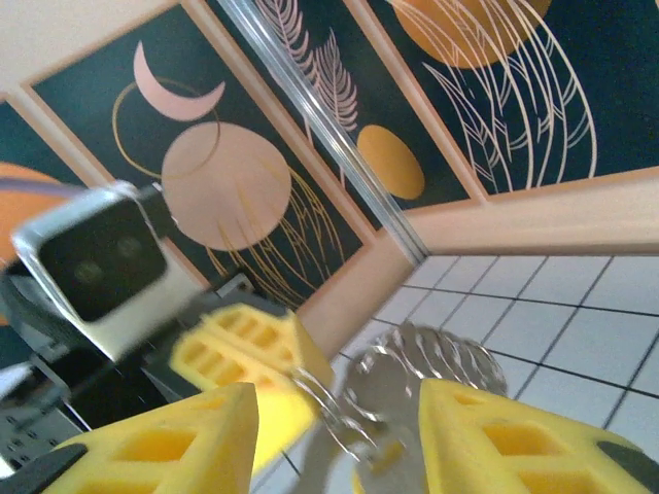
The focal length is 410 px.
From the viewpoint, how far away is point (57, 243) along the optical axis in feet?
0.470

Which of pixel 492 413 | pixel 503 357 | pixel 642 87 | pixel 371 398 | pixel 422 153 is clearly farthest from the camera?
pixel 422 153

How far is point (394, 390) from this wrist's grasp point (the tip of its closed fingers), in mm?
50

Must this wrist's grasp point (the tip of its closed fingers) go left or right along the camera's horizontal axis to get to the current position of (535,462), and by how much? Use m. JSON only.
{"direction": "right", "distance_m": 0.028}

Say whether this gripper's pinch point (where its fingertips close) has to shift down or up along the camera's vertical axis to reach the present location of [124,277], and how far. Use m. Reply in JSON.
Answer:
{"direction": "up", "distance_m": 0.024}

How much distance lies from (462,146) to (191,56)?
537 millimetres

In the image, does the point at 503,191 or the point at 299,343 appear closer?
the point at 299,343

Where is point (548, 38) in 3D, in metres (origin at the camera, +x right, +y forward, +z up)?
(0.248, 0.455, 0.241)

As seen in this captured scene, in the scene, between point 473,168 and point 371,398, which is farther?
point 473,168

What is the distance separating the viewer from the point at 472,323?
0.637 metres

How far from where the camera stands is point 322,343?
884 mm

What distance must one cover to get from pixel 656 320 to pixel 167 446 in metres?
0.536

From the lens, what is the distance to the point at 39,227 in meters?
0.145

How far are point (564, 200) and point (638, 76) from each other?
20.1cm

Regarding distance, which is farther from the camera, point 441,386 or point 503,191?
point 503,191

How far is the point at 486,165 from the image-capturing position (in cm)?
65.1

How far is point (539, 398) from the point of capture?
1.495ft

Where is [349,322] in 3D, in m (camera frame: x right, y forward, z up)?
(0.045, 0.909, -0.159)

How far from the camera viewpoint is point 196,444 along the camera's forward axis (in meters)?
0.065

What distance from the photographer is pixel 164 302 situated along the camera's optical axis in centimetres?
18.4

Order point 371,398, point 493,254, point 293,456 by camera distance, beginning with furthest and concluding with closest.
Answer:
point 493,254 → point 293,456 → point 371,398

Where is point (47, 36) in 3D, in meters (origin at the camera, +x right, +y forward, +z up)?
(-0.473, 0.677, 0.361)

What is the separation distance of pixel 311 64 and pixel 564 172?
1.646 ft

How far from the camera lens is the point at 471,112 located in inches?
23.69

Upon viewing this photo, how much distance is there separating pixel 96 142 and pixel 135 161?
68mm

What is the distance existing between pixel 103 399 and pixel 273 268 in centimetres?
68.4

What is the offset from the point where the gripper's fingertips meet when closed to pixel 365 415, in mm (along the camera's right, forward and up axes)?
(9, 38, -19)
